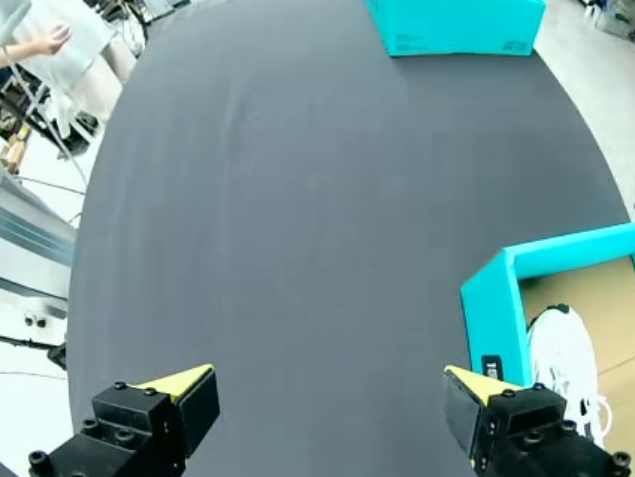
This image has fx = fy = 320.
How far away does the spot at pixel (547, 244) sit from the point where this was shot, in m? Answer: Depth: 0.202 m.
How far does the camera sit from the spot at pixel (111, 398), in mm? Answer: Looks like 65 mm.
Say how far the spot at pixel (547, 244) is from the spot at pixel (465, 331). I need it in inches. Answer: Straight line: 6.1 in.
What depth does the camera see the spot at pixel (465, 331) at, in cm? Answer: Estimated at 31.8 cm.
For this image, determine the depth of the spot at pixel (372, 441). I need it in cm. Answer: The spot at pixel (372, 441) sits about 29.5 cm away.
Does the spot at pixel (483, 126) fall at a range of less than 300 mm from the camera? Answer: No
